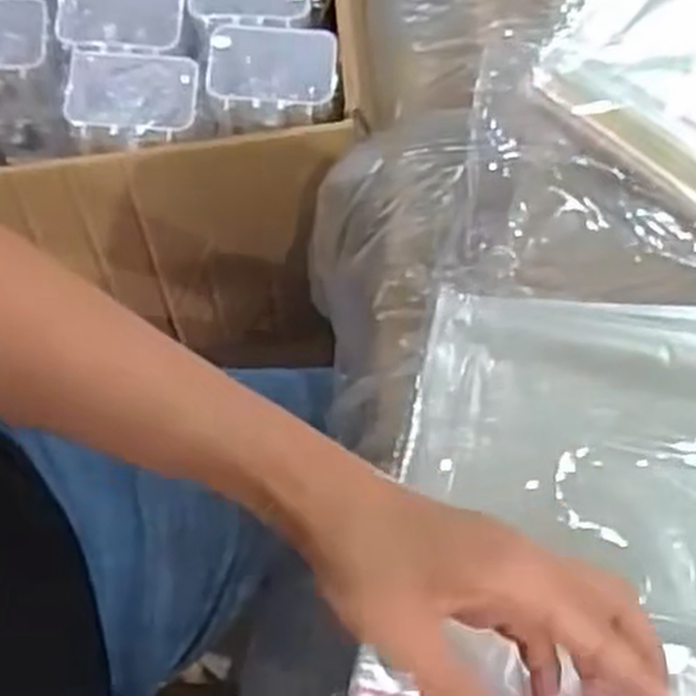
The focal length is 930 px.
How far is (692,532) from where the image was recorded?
0.477 metres

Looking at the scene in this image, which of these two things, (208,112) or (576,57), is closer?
(576,57)

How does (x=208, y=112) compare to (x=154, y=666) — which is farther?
(x=208, y=112)

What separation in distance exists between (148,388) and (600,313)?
30.2cm

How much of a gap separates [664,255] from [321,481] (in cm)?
31.1

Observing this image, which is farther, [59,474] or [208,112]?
[208,112]

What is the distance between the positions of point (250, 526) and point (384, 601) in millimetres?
287

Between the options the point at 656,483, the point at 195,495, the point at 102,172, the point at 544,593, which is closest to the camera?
the point at 544,593

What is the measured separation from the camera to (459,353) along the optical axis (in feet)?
1.750

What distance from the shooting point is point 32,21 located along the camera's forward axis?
739 mm

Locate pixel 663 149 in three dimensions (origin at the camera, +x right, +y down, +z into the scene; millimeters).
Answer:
(188, -116, 562)

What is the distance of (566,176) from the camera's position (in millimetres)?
569

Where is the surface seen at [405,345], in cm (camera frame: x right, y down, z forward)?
(3.5, 0.0, 56.4)

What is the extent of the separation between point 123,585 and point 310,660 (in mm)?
125

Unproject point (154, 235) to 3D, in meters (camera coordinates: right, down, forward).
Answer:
(-0.141, -0.080, 0.703)

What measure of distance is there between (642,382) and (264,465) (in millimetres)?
272

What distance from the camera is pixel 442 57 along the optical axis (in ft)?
2.119

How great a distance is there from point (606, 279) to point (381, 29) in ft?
0.839

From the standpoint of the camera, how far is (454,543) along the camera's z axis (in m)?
0.313

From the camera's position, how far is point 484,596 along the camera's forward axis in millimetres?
303

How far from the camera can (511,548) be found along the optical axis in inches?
12.34

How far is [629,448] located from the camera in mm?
496

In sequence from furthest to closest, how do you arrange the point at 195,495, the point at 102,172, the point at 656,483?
the point at 102,172
the point at 195,495
the point at 656,483
